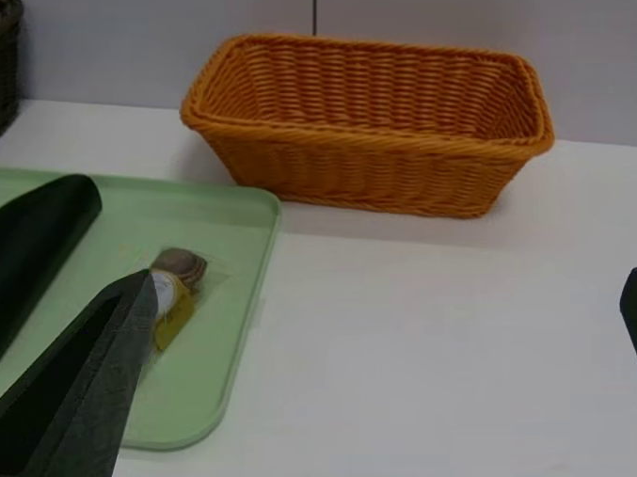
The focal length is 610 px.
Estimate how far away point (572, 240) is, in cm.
51.6
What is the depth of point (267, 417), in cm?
37.4
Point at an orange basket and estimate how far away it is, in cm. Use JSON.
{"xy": [302, 93], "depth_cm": 61.7}
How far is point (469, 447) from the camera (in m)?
0.364
